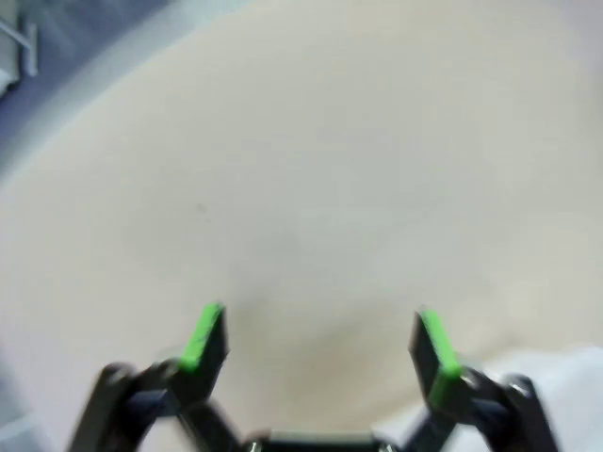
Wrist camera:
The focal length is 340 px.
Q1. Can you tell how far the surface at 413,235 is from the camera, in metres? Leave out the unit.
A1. 0.263

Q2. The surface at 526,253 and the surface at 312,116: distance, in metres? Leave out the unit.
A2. 0.222

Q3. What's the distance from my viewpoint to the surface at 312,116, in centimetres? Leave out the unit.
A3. 27.6

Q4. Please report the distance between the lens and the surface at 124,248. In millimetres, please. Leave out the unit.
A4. 280

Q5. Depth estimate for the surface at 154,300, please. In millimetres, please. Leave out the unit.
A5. 274

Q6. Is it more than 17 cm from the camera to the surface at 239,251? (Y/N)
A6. Y

